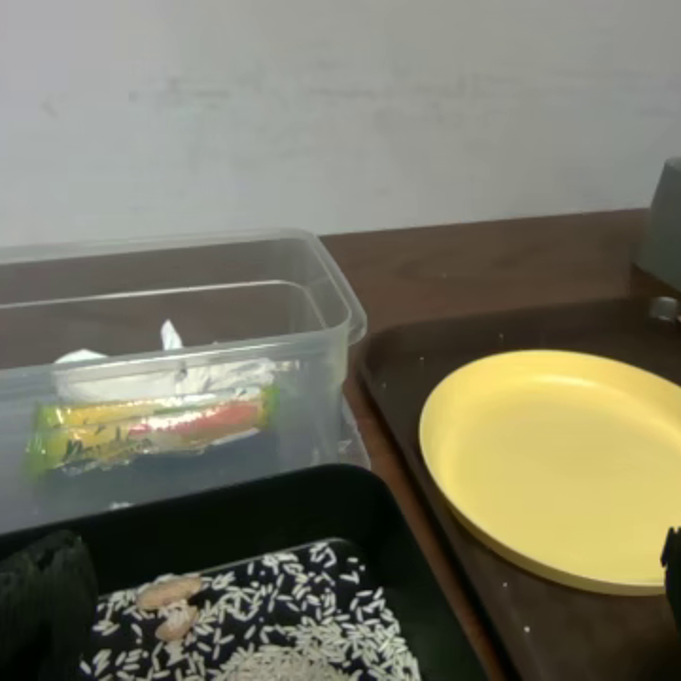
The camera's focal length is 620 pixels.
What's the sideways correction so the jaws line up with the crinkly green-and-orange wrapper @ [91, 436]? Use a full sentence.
Measured left/right from the fingertips, the crinkly green-and-orange wrapper @ [91, 436] sits 0.119m to the left.

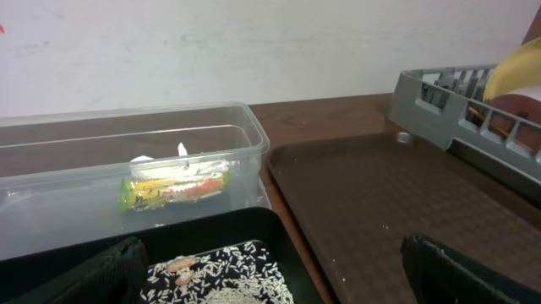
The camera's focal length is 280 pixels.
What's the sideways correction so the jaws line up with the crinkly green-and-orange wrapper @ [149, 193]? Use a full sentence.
Measured left/right from the fingertips, the crinkly green-and-orange wrapper @ [149, 193] sits 0.117m to the left.

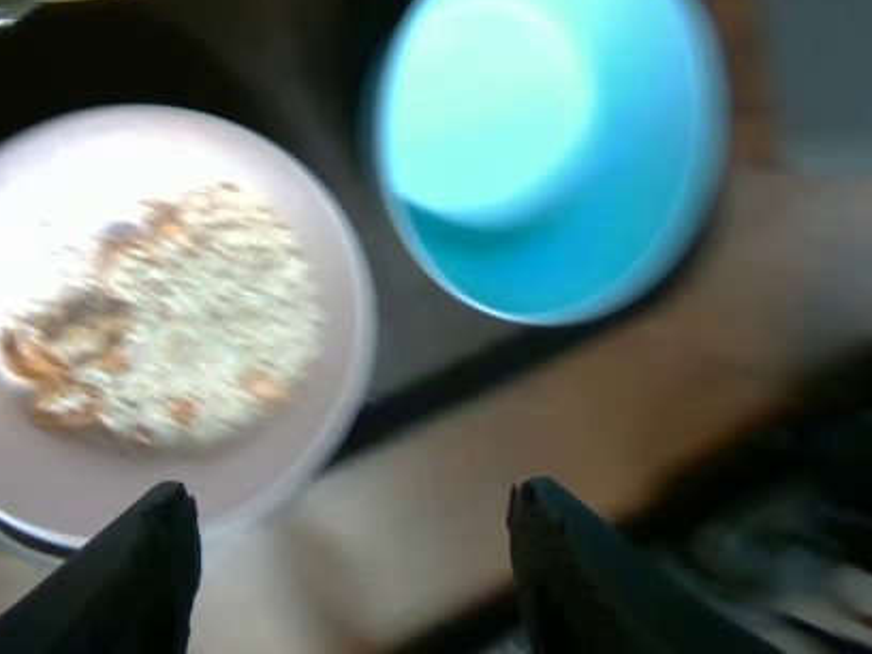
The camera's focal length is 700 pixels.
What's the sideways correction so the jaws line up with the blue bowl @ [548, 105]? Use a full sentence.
Measured left/right from the fingertips, the blue bowl @ [548, 105] sits 0.073m to the right.

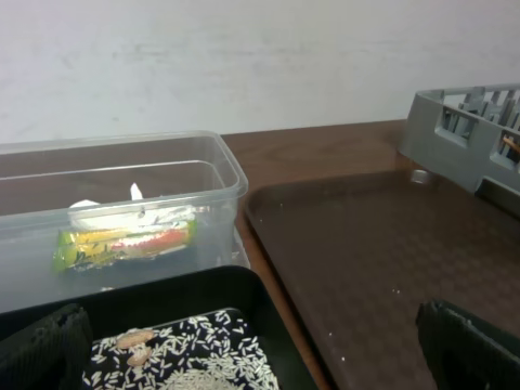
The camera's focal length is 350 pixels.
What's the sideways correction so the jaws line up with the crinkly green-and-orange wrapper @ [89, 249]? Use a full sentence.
Measured left/right from the fingertips, the crinkly green-and-orange wrapper @ [89, 249] sits 0.119m to the left.

